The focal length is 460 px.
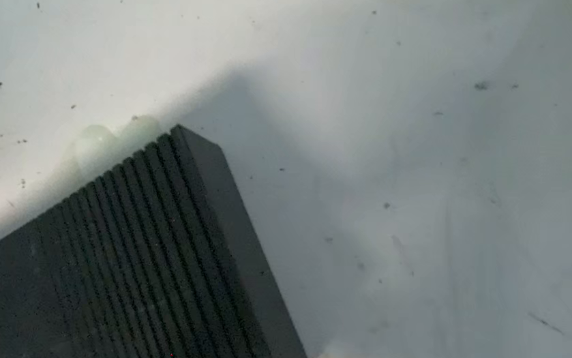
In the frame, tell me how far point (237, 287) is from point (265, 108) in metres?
0.058

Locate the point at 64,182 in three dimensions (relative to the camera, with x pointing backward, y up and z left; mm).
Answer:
(-156, -2, 78)

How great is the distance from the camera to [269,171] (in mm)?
139

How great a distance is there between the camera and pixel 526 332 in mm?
116

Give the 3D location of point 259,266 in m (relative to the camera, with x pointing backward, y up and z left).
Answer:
(-0.124, -0.023, 0.007)

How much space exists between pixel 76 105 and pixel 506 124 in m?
0.136

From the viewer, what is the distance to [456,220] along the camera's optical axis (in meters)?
0.125

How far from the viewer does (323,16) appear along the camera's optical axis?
5.65 inches

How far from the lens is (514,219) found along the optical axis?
0.122 meters

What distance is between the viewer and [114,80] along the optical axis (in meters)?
0.158

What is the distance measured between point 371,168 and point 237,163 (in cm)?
4.0

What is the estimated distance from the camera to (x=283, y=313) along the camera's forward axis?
125mm

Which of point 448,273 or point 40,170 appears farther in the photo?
point 40,170

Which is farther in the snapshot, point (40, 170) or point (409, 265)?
point (40, 170)

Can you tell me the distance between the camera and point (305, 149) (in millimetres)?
137

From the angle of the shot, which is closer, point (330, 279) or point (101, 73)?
point (330, 279)

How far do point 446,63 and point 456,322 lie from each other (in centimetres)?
6.5

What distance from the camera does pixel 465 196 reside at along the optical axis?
0.411ft

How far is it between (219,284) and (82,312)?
0.040 meters

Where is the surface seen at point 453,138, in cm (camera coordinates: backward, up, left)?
(-12.9, 1.0, -4.4)

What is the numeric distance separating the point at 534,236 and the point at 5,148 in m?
0.174
